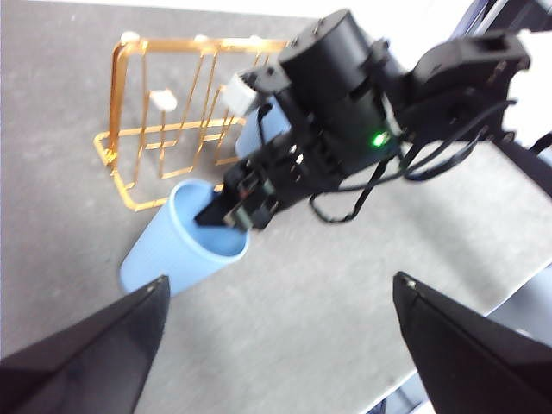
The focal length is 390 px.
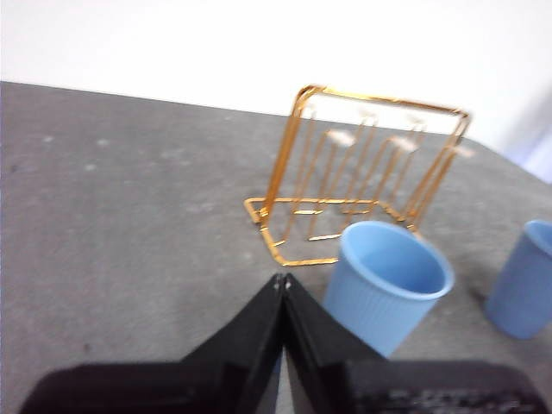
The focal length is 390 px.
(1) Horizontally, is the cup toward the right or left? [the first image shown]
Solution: Left.
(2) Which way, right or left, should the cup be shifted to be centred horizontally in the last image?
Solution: Left.
